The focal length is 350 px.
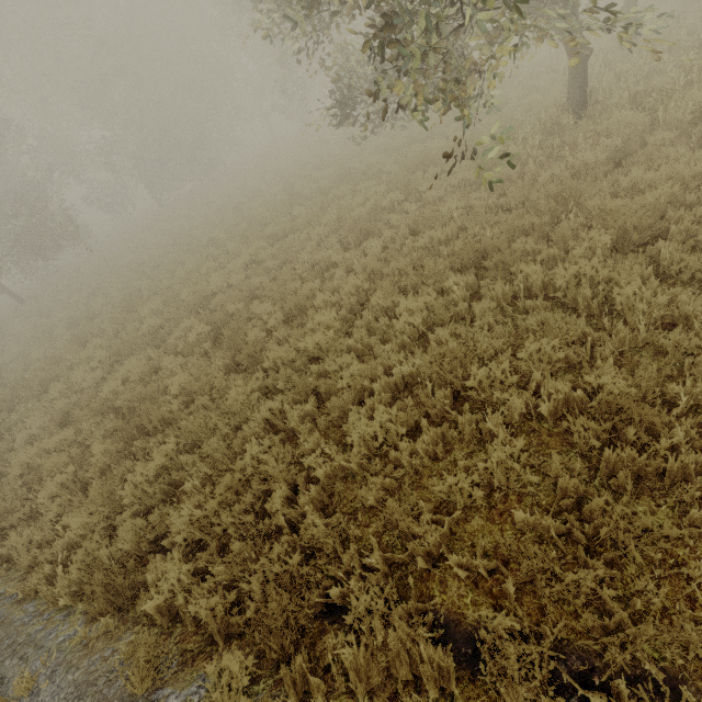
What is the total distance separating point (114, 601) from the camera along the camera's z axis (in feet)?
13.7

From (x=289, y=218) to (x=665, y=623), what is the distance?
12617mm

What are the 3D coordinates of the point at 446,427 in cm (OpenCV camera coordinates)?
(113, 90, 414)

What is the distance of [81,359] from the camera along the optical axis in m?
10.4

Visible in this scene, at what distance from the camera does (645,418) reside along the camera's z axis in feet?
10.7

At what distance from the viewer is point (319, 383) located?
5336 millimetres

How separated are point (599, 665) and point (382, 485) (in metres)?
2.20

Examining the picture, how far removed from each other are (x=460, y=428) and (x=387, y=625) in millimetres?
2110

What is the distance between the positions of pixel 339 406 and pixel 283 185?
47.9ft

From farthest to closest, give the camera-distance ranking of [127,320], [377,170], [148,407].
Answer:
[377,170], [127,320], [148,407]

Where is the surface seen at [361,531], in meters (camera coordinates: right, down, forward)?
(0.12, 2.01, 3.91)

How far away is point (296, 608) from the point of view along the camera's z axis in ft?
10.5

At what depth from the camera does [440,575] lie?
10.8 ft

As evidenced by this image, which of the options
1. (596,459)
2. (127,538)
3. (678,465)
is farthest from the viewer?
(127,538)

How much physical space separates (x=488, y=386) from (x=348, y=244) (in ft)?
21.4

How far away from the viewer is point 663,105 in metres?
6.88

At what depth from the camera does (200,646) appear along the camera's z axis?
3547mm

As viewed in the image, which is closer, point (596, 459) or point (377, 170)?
point (596, 459)

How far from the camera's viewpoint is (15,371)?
39.0ft

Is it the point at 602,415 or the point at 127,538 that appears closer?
the point at 602,415

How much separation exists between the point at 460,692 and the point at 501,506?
1.51 m

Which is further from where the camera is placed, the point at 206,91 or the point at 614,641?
the point at 206,91

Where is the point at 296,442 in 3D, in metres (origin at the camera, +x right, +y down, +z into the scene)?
(-0.81, 1.37, 5.26)
